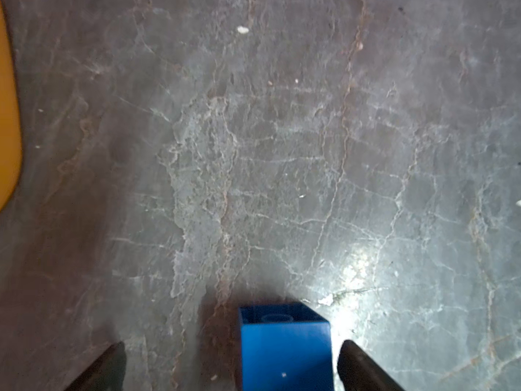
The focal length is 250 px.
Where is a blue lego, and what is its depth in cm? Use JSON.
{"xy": [287, 351], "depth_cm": 8.2}
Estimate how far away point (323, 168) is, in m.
0.127
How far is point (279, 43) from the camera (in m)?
0.135
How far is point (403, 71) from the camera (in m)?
0.134
